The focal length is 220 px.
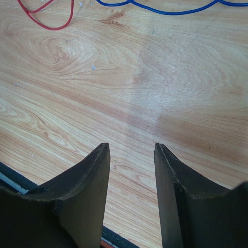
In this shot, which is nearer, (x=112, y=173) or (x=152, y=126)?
(x=152, y=126)

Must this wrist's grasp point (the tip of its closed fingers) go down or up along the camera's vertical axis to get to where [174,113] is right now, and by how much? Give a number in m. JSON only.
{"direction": "up", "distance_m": 0.025}

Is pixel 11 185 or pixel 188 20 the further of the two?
pixel 11 185

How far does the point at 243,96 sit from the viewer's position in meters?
0.146

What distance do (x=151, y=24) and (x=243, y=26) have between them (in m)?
0.064

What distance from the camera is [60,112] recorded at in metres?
0.235

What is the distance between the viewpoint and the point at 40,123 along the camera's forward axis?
0.834 ft

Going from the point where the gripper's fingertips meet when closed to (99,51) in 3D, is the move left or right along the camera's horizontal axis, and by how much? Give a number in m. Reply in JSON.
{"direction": "left", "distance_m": 0.026}

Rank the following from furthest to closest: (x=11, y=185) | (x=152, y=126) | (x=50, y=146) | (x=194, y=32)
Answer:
(x=11, y=185)
(x=50, y=146)
(x=152, y=126)
(x=194, y=32)

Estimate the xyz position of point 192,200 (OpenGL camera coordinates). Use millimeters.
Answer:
(16, -18, -52)

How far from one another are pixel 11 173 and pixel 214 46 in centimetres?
30.5

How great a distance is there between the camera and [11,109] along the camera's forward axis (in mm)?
276

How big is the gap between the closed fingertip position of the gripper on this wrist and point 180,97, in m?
0.056

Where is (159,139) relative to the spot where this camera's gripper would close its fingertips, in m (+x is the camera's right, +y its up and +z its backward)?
(0.025, 0.004, -0.034)

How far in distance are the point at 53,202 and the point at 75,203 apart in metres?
0.018

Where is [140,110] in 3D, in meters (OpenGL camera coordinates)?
(0.014, 0.011, -0.187)

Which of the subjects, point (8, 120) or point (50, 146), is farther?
point (8, 120)

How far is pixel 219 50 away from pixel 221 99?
1.34 inches

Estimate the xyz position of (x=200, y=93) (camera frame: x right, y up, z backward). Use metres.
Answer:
(0.056, 0.022, -0.159)

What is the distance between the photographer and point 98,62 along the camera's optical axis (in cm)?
19.8

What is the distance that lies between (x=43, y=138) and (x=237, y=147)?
0.661 feet

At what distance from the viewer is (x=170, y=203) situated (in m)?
0.081

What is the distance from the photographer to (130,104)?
0.627 feet

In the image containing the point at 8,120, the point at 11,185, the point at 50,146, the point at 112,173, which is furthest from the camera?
the point at 11,185

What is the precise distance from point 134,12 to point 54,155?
0.171m

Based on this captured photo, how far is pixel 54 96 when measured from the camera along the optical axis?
23.4 cm

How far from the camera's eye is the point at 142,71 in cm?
17.9
